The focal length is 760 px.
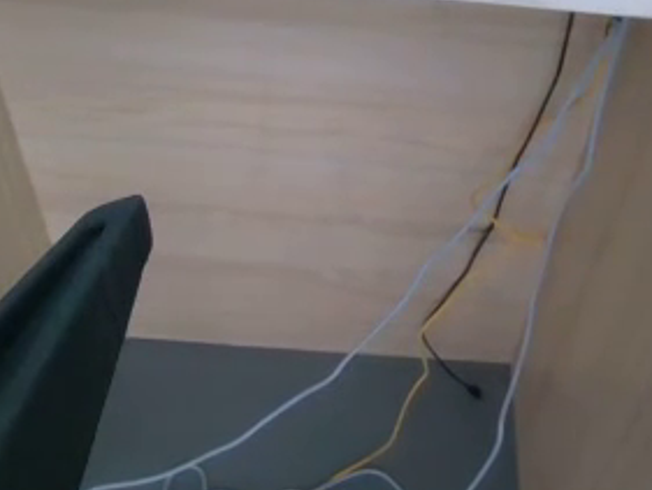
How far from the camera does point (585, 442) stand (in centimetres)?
88.6

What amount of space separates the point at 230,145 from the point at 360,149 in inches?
6.75

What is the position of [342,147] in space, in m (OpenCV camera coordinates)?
(0.023, -0.127, 1.027)

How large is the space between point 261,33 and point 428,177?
0.29m

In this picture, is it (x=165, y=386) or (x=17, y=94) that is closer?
(x=17, y=94)

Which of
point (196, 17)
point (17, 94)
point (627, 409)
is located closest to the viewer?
point (627, 409)

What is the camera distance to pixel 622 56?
0.85 m

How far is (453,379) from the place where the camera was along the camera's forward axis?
129.4cm

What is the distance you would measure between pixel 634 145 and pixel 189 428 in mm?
813

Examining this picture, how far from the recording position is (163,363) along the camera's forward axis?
1.33 metres

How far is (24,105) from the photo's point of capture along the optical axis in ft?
3.38

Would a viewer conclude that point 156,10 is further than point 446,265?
No

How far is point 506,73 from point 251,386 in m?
0.67

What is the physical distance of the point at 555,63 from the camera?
90.1 centimetres

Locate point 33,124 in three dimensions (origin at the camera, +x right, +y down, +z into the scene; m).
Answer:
(-0.379, -0.157, 1.052)

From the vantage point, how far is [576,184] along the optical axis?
0.99m

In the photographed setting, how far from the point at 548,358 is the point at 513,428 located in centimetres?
21.9

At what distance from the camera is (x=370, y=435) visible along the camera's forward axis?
4.058 ft

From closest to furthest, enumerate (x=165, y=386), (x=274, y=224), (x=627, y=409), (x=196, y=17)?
(x=627, y=409), (x=196, y=17), (x=274, y=224), (x=165, y=386)

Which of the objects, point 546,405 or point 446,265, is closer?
point 546,405

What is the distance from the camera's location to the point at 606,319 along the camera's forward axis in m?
0.84

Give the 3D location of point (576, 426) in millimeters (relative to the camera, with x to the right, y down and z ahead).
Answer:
(303, 220, 920)

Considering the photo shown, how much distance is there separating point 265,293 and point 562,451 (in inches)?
20.51
